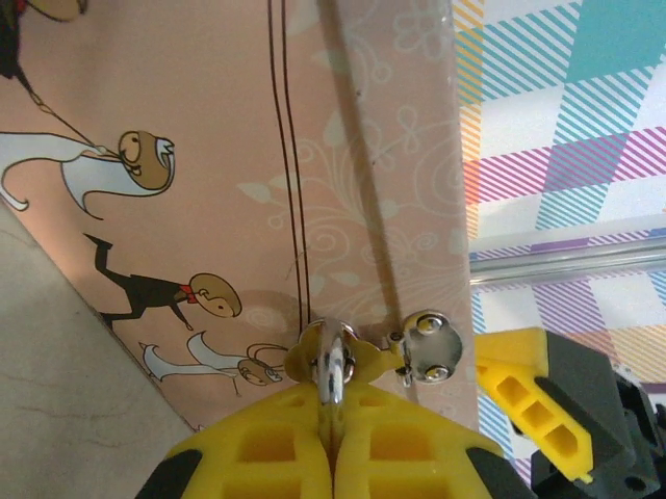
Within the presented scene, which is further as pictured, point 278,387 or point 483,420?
point 483,420

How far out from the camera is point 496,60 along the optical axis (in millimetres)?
418

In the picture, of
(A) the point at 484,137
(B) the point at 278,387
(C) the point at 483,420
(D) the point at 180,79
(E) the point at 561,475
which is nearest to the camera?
(D) the point at 180,79

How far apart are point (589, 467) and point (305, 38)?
16.7 cm

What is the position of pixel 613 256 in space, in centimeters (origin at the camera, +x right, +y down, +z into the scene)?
(47.5, 0.9, 67.1)

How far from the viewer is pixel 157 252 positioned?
85mm

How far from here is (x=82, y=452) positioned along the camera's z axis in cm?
8.8

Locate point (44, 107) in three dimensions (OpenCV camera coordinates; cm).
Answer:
(-4.8, -2.4, 6.8)

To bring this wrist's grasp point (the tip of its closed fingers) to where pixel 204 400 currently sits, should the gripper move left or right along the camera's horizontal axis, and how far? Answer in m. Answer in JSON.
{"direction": "left", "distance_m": 0.036}

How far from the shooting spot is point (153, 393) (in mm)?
112

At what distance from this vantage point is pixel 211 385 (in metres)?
0.112

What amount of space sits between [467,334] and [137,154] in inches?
3.02

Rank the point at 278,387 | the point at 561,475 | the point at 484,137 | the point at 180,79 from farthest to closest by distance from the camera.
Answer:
the point at 484,137
the point at 561,475
the point at 278,387
the point at 180,79

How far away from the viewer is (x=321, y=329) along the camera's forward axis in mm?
90

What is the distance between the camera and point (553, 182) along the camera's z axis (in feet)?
1.840

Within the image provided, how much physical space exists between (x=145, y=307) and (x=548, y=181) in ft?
1.937

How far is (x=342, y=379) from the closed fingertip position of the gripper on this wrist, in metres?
0.018

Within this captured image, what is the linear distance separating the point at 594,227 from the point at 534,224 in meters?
0.099

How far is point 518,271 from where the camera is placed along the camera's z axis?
0.701 m

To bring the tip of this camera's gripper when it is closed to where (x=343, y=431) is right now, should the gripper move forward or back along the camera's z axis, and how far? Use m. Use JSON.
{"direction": "back", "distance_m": 0.025}

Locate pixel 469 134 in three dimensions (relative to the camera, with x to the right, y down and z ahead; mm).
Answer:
(174, -142, 496)

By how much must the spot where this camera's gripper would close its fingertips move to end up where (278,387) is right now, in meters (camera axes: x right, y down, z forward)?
(-0.014, 0.002, 0.017)

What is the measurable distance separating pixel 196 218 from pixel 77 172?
0.075 feet

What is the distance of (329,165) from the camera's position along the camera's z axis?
0.072 m

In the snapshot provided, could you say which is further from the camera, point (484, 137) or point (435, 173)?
point (484, 137)

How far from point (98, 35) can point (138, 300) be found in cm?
5.5

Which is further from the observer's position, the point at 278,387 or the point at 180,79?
the point at 278,387
